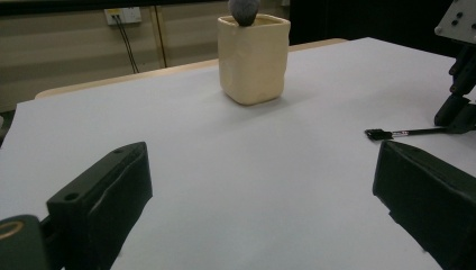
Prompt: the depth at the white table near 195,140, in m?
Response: roughly 0.289 m

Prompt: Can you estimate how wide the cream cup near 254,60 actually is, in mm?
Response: roughly 94 mm

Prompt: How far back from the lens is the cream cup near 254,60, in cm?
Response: roughly 31.2 cm

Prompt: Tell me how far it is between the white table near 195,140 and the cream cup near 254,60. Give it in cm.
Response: roughly 12.6 cm

